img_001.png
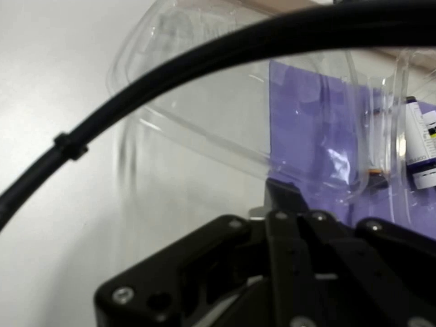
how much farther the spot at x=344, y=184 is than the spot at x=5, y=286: 9.4 cm
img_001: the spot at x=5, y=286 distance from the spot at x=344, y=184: 22.7 cm
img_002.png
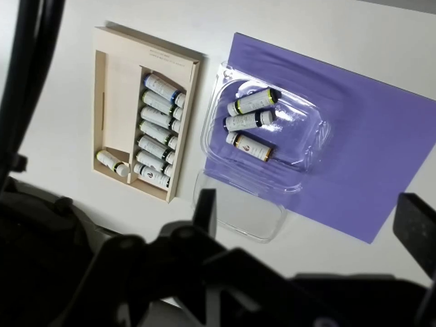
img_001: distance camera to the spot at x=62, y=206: 18.3 cm
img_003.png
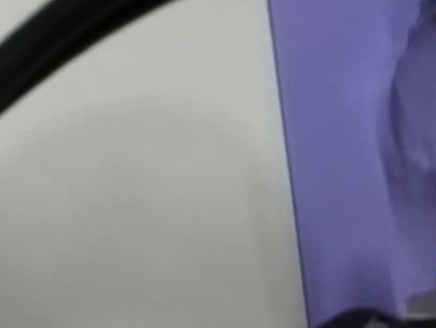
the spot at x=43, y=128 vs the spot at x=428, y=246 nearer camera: The spot at x=43, y=128
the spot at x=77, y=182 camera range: 17.9 cm
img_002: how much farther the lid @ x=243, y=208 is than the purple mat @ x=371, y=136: 14.8 cm
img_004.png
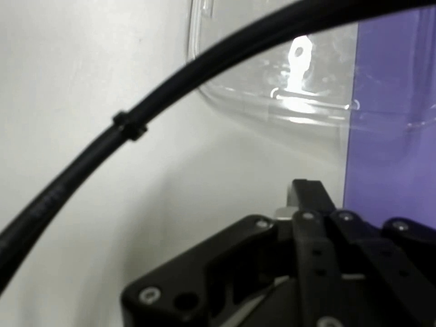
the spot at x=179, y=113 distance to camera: 17.0 cm
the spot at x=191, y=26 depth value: 17.5 cm
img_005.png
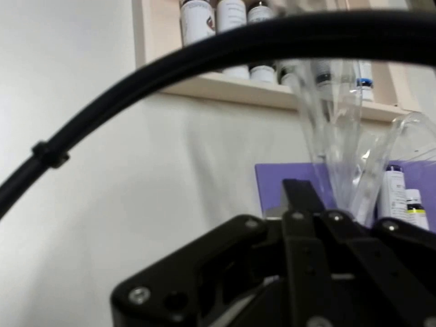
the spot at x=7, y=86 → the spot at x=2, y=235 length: 8.0 cm
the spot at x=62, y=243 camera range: 17.9 cm
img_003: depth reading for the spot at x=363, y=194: 21.4 cm
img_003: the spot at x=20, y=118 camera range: 17.6 cm
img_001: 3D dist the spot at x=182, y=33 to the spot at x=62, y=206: 14.2 cm
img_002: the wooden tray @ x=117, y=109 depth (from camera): 63.1 cm
